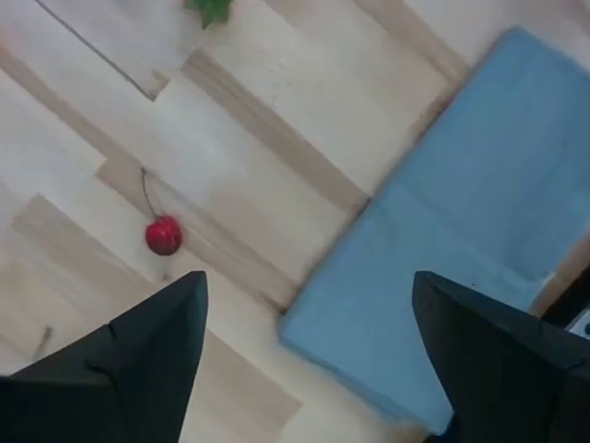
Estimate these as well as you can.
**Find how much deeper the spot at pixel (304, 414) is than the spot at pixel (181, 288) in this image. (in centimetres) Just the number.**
17.7

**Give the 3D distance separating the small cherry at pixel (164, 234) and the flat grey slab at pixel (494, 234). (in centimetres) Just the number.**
20.1

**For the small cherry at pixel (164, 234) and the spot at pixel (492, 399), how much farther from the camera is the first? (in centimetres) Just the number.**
15.4

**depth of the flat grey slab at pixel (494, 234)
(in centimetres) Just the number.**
25.1

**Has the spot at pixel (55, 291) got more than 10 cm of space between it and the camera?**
Yes

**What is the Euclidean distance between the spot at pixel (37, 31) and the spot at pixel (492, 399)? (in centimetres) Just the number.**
28.2

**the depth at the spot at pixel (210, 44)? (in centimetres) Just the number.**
23.5

